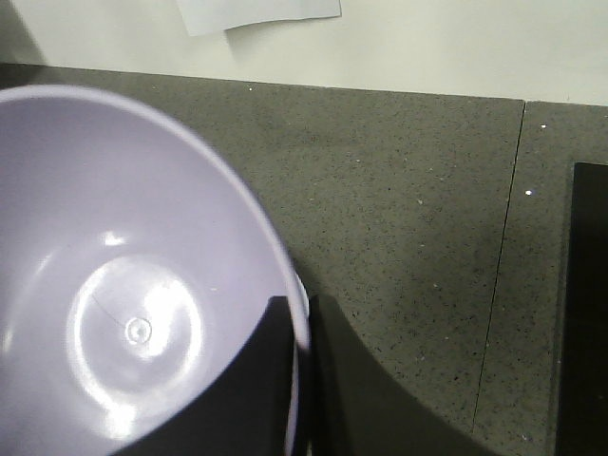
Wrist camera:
Estimate the distance between the camera and pixel (46, 29). Roughly 84.4 cm.
What depth does the camera see pixel (95, 297) at? Roughly 16.7 cm.
I want to know how far pixel (524, 315) is from the camera. Roughly 43.5 cm.
For this image, determine the depth of pixel (91, 305). Roughly 16.7 cm.
Guess how far pixel (559, 214) is from the lens. Roughly 49.4 cm.
How much distance separates the camera from pixel (511, 215)? Roughly 50.4 cm.
